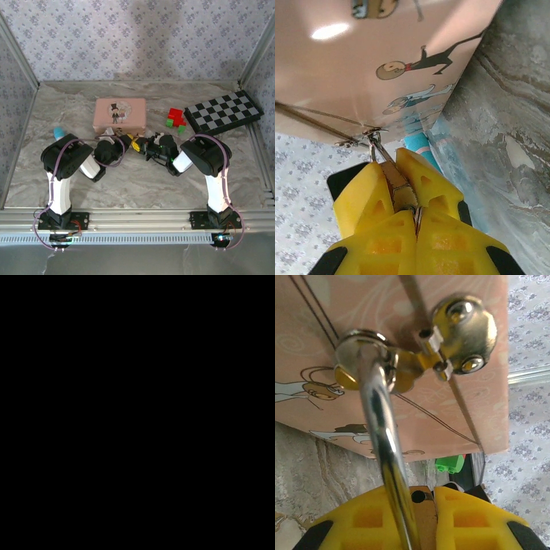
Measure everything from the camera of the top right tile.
From the look of it, point 499,41 is 3.4 inches from the camera.
The estimated distance from point 499,41 to point 541,55 is 0.9 inches.
The z-distance from the camera to point 531,170 is 4.0 inches.
Weighing point 472,163 against point 293,262 for camera distance, the nearer is point 472,163.
Point 472,163 and point 293,262 are 27.2 inches apart.
In the real scene, point 445,263 and point 539,237 are separated by 3.5 inches, point to point.
